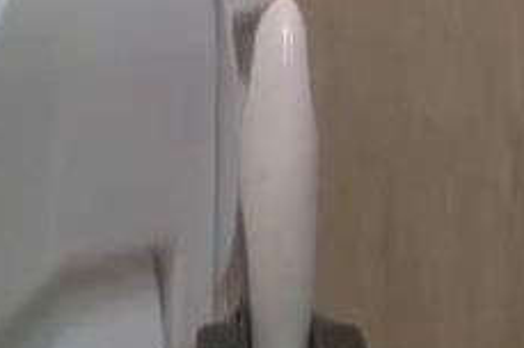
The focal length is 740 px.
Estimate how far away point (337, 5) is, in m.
0.671
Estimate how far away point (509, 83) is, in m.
0.547
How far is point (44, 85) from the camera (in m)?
0.283
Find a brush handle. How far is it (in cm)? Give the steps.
Position in the image: (275, 218)
Edges: (243, 214), (316, 214)
Size in the image = 316 - 243 = 73 px
Real size ~ 1.8 cm
Distance from the camera = focal length * real size / size in the image = 740 * 1.8 / 73 = 18.2 cm
